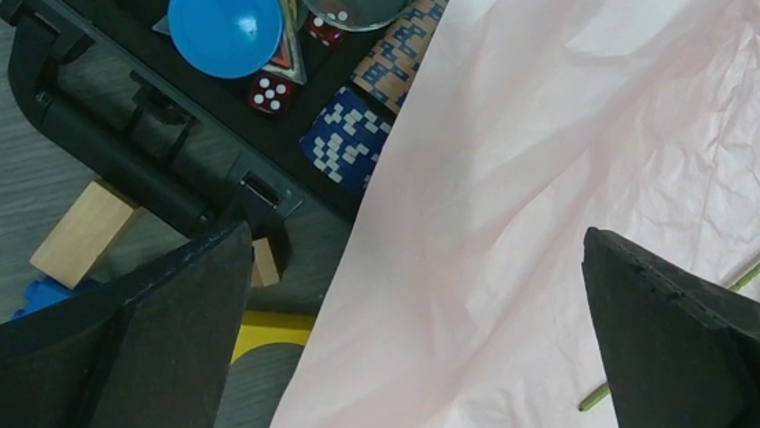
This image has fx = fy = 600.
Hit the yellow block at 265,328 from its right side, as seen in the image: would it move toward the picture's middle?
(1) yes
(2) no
(2)

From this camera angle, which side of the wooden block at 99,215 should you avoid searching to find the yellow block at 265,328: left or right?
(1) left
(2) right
(1)

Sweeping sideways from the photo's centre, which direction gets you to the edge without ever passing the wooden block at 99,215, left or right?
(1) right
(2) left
(1)

